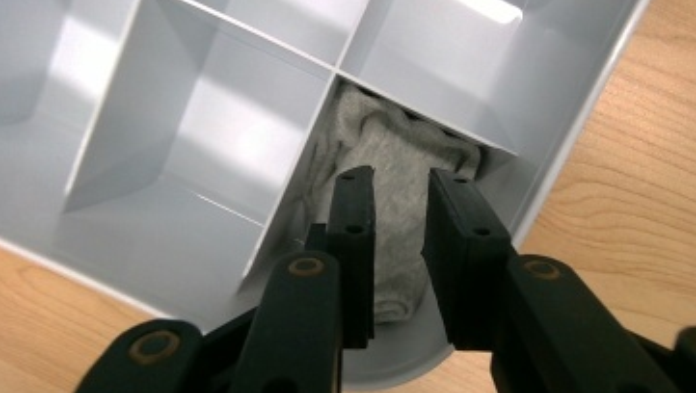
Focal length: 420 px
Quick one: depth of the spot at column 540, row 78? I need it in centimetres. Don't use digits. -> thirteen centimetres
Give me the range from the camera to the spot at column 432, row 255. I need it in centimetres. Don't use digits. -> nine centimetres
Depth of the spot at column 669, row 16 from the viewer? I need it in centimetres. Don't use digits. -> sixteen centimetres
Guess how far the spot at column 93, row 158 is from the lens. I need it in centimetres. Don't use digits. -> fourteen centimetres
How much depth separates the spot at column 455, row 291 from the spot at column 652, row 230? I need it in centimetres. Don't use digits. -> ten centimetres
